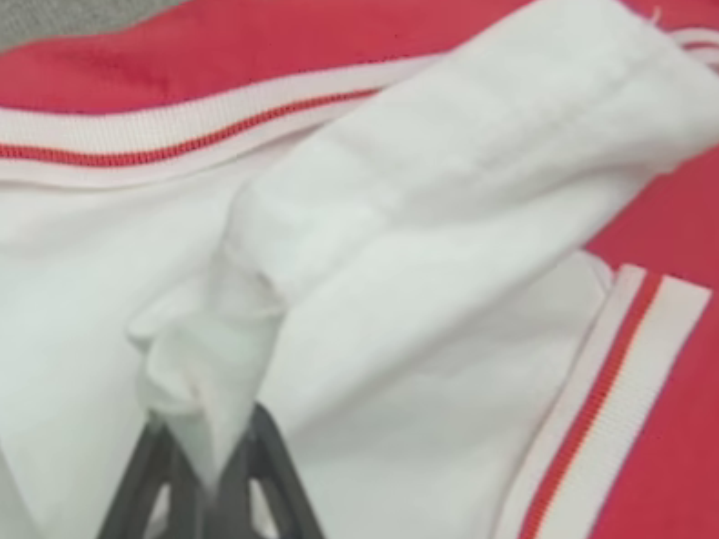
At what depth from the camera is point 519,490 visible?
0.574ft

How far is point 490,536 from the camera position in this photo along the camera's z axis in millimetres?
171

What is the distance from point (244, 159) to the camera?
0.176m

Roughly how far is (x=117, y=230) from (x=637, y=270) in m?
0.108

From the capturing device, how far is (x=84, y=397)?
0.455 ft

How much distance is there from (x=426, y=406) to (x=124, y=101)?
0.085m

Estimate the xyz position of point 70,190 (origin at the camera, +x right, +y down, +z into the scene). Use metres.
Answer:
(-0.054, -0.016, 0.162)

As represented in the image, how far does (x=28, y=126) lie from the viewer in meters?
0.166

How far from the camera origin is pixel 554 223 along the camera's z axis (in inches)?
6.65

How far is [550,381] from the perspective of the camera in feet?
0.602

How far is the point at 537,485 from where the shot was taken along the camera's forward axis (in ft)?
0.578

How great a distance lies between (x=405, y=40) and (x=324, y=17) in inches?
0.71

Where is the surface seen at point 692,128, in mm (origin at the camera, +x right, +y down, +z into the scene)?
(57, -24, 173)

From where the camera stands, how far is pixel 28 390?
13.7 cm

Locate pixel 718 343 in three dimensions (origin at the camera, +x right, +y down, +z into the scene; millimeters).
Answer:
(73, 16, 199)
